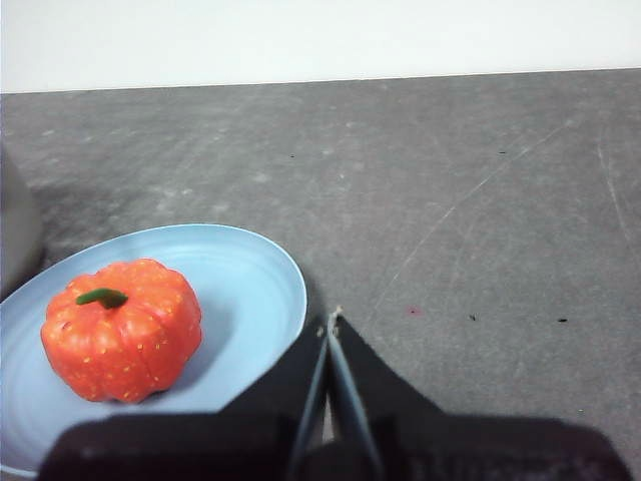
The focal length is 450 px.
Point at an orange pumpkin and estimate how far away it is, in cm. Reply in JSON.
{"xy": [121, 333], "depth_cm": 22.3}
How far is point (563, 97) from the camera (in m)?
0.588
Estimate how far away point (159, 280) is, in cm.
25.2
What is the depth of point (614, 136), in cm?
48.1
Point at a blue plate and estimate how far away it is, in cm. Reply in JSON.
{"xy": [247, 285], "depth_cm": 32.4}
